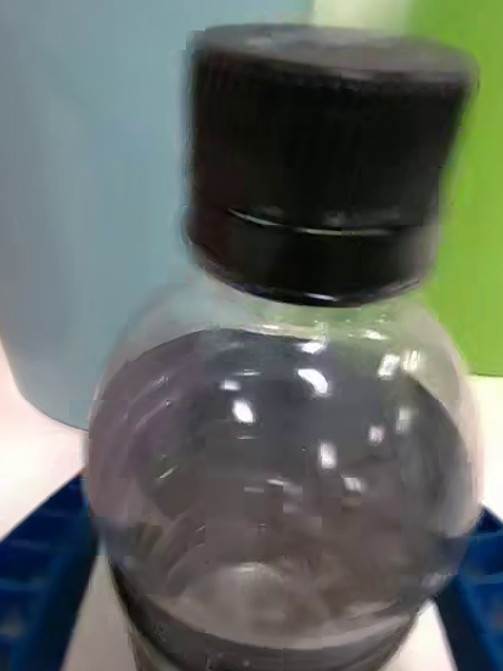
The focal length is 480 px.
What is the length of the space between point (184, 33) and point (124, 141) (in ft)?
0.121

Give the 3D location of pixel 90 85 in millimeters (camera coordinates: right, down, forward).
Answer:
(-48, -75, 141)

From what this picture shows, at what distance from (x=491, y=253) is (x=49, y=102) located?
0.703ft

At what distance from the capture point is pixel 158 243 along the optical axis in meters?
0.180

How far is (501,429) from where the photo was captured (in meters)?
0.258

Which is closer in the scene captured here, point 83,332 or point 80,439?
point 83,332

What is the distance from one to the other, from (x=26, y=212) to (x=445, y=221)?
7.86 inches

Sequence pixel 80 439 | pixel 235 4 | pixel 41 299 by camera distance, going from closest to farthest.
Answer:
pixel 235 4
pixel 41 299
pixel 80 439

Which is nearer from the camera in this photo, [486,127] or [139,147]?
[139,147]

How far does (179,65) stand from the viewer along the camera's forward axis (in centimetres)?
14.2

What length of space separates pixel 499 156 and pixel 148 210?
165mm

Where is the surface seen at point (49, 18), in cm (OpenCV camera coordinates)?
(-5.5, -8.7, 12.9)

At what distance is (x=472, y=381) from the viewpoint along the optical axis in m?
0.286

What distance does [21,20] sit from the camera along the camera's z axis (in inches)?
5.11

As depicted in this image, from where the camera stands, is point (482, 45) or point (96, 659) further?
point (482, 45)

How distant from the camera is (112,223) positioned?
0.171m

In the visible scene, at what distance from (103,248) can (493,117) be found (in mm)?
181

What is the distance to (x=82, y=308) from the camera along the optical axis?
0.637 ft

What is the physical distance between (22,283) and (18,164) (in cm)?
5.1

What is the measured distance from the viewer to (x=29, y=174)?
0.160 metres

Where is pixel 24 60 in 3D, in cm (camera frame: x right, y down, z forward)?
(-6.6, -8.0, 13.7)

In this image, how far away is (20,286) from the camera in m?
0.194

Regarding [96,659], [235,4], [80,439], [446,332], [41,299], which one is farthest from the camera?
[446,332]
